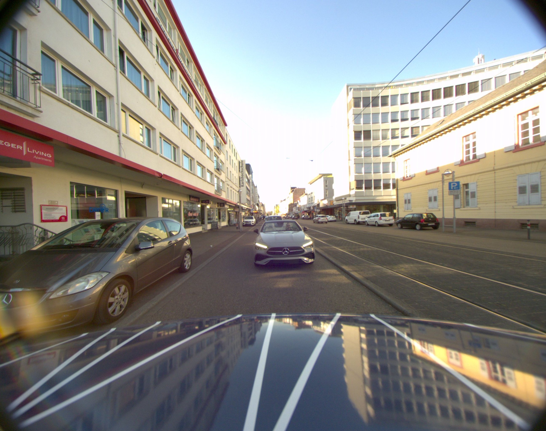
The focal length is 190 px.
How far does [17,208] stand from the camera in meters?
5.17

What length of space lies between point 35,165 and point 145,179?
4.11 m

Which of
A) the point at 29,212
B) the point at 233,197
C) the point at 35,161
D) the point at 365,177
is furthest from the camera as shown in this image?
the point at 365,177

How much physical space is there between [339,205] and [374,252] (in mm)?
34828

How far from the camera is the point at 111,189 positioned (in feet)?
26.1

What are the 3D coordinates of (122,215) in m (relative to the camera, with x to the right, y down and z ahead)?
(-6.70, -0.09, 8.45)

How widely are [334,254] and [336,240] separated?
3899 millimetres

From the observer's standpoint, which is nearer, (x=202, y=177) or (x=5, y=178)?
(x=5, y=178)

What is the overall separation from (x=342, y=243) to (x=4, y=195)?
473 inches

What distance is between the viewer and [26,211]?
518 centimetres

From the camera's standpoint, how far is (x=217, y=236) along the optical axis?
53.2 ft

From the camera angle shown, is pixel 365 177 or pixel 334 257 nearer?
pixel 334 257

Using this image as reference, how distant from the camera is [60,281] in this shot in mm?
2562

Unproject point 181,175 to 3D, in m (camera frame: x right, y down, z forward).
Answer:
(-6.92, -3.18, 14.38)

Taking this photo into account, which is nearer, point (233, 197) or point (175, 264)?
point (175, 264)

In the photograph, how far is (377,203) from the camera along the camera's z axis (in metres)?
35.8

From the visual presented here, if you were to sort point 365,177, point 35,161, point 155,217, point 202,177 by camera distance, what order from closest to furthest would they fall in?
point 35,161
point 155,217
point 202,177
point 365,177

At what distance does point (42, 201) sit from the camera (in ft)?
18.1

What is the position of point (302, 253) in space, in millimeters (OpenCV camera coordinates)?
(781, 1009, 5344)

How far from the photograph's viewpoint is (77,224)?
22.8 feet

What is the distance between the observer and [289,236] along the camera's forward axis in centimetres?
650

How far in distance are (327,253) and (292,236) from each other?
2081 millimetres

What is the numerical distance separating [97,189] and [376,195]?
40193 mm
